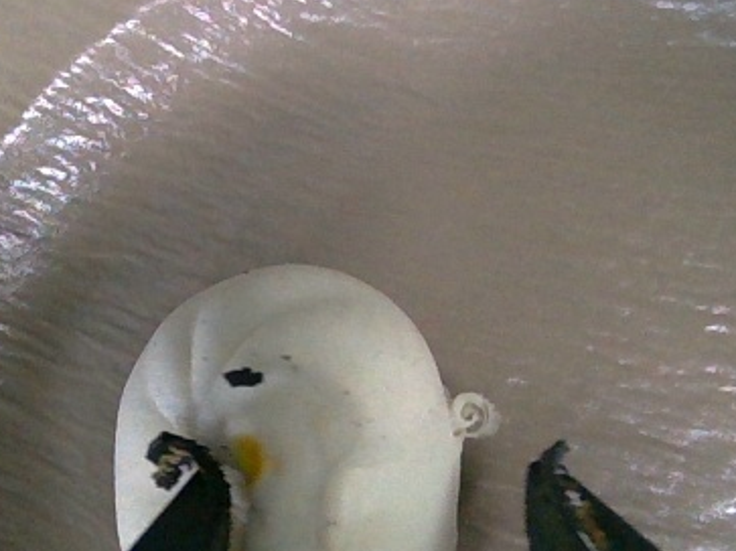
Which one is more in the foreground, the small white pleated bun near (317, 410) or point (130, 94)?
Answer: Should be the small white pleated bun near (317, 410).
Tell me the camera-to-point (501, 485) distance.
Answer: The depth is 0.114 m.
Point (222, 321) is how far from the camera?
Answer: It's about 0.102 m away.
